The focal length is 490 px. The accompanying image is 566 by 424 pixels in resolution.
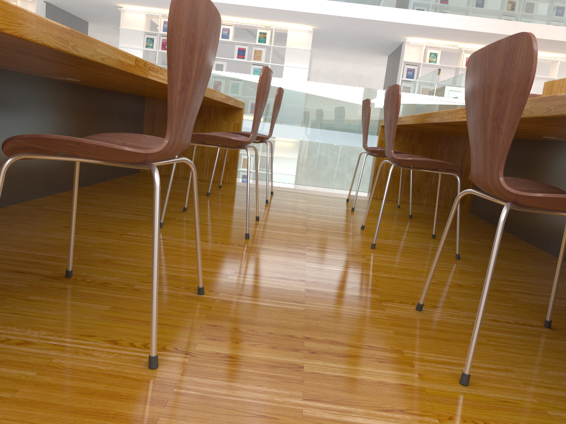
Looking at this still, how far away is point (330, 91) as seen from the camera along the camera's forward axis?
146 inches

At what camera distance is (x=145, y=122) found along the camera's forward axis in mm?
3631

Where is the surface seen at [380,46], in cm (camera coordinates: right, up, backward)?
(201, 345, -1017)

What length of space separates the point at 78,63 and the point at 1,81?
37.1 inches

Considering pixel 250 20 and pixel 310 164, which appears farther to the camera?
pixel 250 20

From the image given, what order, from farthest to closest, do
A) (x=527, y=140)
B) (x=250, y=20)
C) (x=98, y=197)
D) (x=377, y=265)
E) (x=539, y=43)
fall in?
(x=250, y=20) → (x=539, y=43) → (x=527, y=140) → (x=98, y=197) → (x=377, y=265)

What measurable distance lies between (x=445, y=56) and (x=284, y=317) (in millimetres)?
10442

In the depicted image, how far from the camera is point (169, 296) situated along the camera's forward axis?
1265mm

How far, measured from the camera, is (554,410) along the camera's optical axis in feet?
3.03

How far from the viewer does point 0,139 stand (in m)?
1.96

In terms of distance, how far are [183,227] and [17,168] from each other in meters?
0.76

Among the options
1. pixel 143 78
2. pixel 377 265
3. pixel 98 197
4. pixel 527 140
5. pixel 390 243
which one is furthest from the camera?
pixel 527 140

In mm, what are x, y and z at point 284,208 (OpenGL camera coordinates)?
(11, 21, -2850)

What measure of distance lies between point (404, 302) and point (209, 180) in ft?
8.11

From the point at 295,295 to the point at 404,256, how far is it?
0.77 meters

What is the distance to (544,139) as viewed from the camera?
2.60 m

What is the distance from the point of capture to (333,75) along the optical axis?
13299 millimetres

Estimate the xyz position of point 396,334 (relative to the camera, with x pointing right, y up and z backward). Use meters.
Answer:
(0.28, -0.30, -1.20)

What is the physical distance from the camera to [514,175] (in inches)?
116

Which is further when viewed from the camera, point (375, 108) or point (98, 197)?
point (375, 108)

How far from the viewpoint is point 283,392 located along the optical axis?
873 mm

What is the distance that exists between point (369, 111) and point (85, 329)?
2.31 meters
